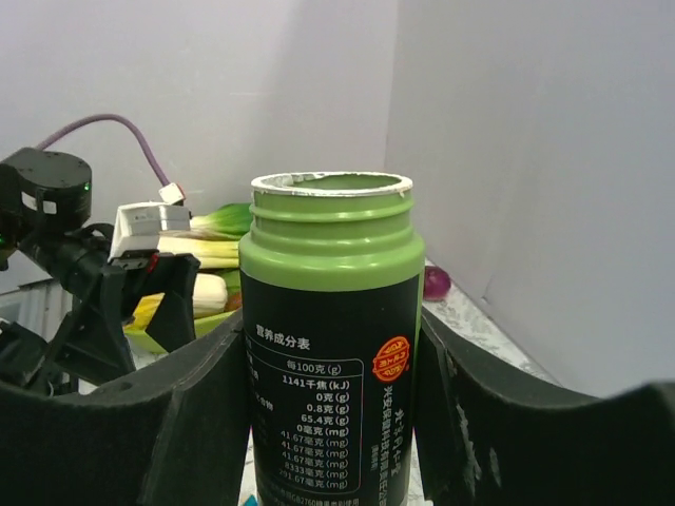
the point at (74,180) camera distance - 14.6 inches
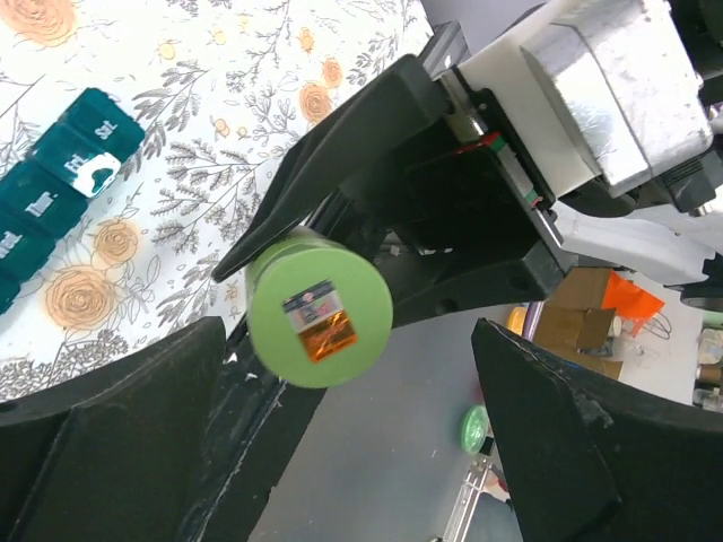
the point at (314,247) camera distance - 5.9 inches
